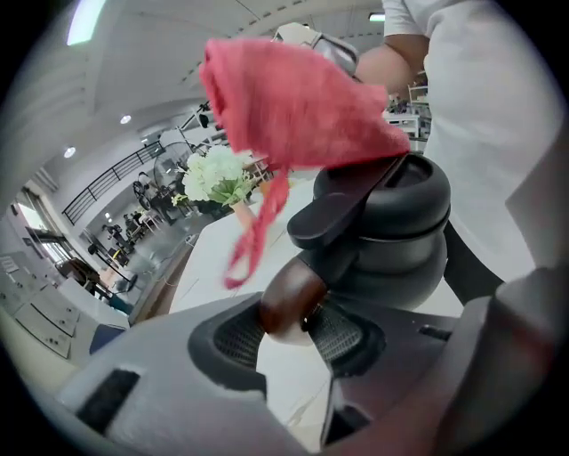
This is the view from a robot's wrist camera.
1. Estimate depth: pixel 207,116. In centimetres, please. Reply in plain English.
That's 172.6 cm.
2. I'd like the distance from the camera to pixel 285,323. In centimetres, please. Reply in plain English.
Around 7.5 cm.
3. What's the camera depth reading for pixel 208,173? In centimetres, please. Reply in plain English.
Maybe 23.5 cm.
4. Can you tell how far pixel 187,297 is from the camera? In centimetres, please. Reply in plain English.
It's about 34.6 cm away.
